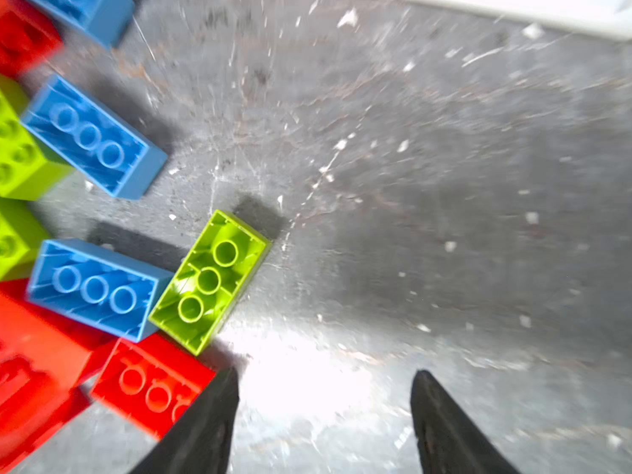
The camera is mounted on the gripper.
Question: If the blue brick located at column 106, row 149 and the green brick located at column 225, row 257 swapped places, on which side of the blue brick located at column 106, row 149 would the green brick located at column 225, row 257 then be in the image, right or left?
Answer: Left.

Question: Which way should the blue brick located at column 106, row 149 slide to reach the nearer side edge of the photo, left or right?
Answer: Left.

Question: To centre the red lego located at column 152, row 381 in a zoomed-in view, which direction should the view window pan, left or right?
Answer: Left.

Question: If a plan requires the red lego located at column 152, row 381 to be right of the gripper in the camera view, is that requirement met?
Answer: No.

